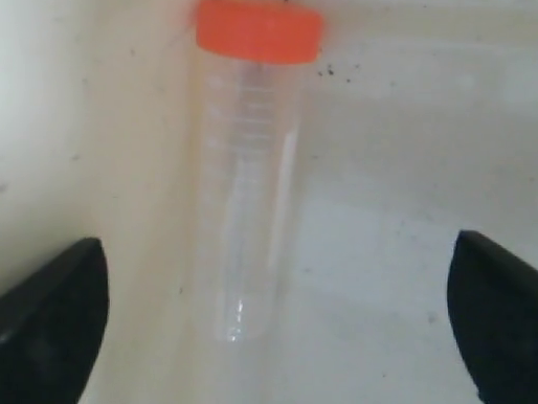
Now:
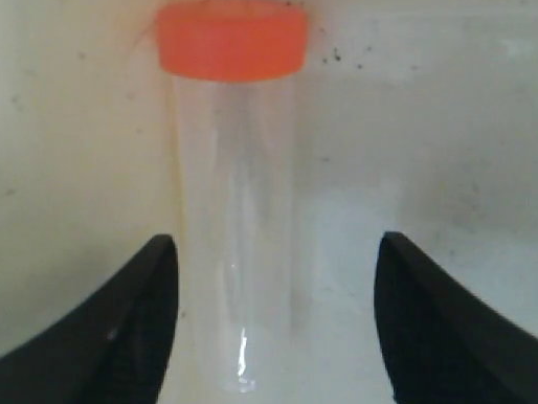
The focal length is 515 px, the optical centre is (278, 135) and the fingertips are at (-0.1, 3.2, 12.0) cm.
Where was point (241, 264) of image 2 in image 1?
[241, 229]
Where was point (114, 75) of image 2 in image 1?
[153, 66]
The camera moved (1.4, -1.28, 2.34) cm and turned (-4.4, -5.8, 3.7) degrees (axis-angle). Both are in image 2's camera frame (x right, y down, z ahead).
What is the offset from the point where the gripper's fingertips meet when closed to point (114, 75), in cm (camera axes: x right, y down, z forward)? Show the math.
Same point in image 1: (153, 66)
Lens distortion: small
Without the rotation = (153, 66) rotated by (4.4, 5.8, -3.7) degrees = (200, 34)
Parallax in x = 200 − 114 = 86 px
Pixels from centre = 200 − 278 = -78 px
Depth = (focal length × move right − pixels from centre × move ahead) ÷ parallax = (515 × 1.4 − (-78) × 2.34) ÷ 86 = (721 − (-182.52)) ÷ 86 = 903.52 ÷ 86 = 10.5 cm
Right of the camera = (x − centre x) × depth ÷ focal length = (114 − 278) × 10.5 ÷ 515 = -3.3 cm
Down from the camera = (y − centre y) × depth ÷ focal length = (75 − 135) × 10.5 ÷ 515 = -1.2 cm
Offset = (right, down, depth) − fingertips = (-3.3, -1.2, 10.5) − (-0.1, 3.2, 12.0) = (-3.2, -4.4, -1.5) cm
Would closing now pinch that exact spot? no
